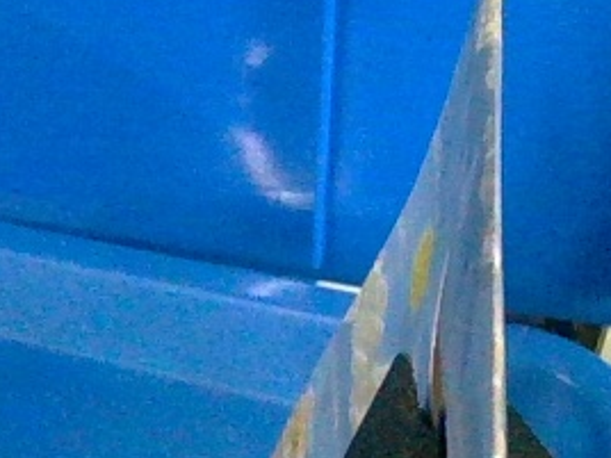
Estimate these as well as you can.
What's the range from the camera to pixel 158,397? Tell me briefly.
Answer:
Pixel 158,397 appears at a camera distance of 29 centimeters.
the depth at pixel 172,62? Tell me briefly.
Answer:
Pixel 172,62 appears at a camera distance of 26 centimeters.
Report the depth value at pixel 484,249. Use a full sentence.
Answer:
The distance from the camera to pixel 484,249 comes out to 9 centimeters.
